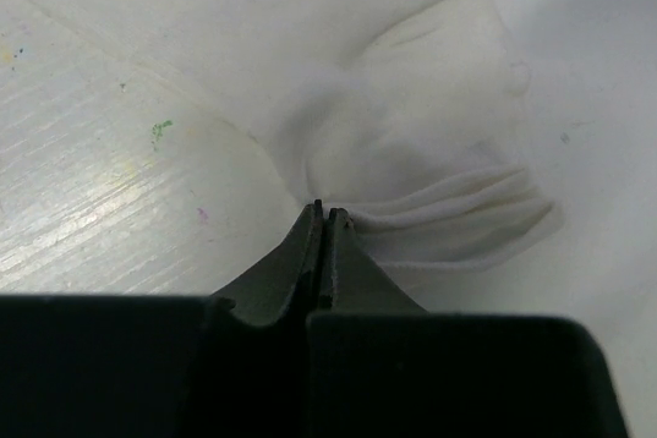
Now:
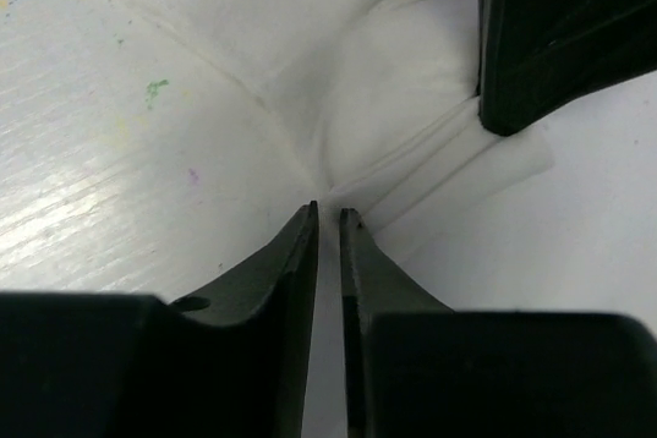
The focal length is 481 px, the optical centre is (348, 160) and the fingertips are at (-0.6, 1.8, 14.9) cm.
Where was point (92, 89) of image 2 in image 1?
[99, 135]
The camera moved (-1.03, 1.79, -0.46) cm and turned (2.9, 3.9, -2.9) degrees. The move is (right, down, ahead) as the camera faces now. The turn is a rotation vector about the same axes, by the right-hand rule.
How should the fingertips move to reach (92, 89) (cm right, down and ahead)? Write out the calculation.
Same point in image 1: (99, 135)
Lens distortion: small
Corrected for the turn = (99, 135) rotated by (-2.9, -3.9, 2.9) degrees = (58, 145)
Parallax in y = 145 − 89 = 56 px
Pixels from centre = 145 − 160 = -15 px
Depth = (focal length × move down − pixels from centre × move ahead) ÷ parallax = (481 × 1.79 − (-15) × (-0.46)) ÷ 56 = (860.99 − 6.9) ÷ 56 = 854.09 ÷ 56 = 15.3 cm
Right of the camera = (x − centre x) × depth ÷ focal length = (92 − 348) × 15.3 ÷ 481 = -8.1 cm
Down from the camera = (y − centre y) × depth ÷ focal length = (89 − 160) × 15.3 ÷ 481 = -2.3 cm
Offset = (right, down, depth) − fingertips = (-8.1, -2.3, 15.3) − (-0.6, 1.8, 14.9) = (-7.5, -4.1, 0.4) cm
Between the fingers? no
